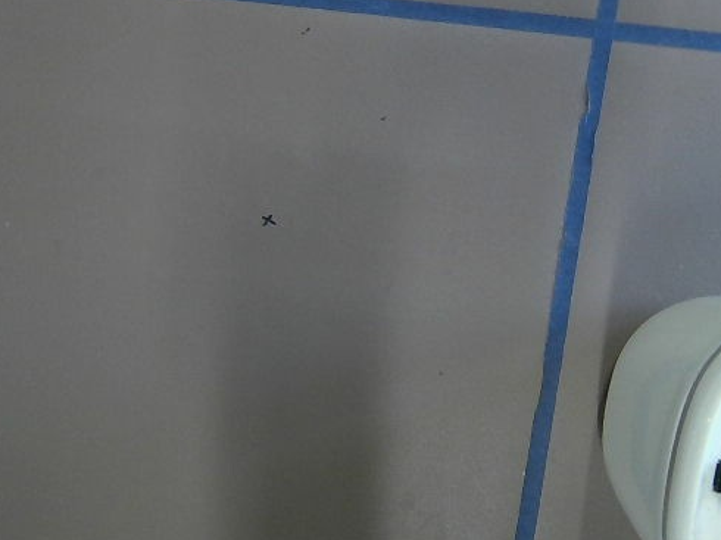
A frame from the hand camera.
The spot at pixel (40, 30) closer than 19 centimetres to the lens? No
How far does the camera sit from the spot at pixel (473, 168) in cm? Write numbers in words. Thirty-seven centimetres
Would you say the spot at pixel (102, 31) sits under 80 centimetres away from the camera? Yes
Tell me the distance from the viewpoint to the spot at pixel (105, 346). Use cm. Write numbers in words. Forty centimetres
How far back from the lens is the spot at pixel (171, 536) in cm? Write numbers in words. Forty centimetres
Tell me the distance from the viewpoint to the spot at pixel (378, 452). Use cm. Write numbers in words. Thirty-eight centimetres
Depth reading at the spot at pixel (27, 443) in cm? Write numbers in words. Forty centimetres
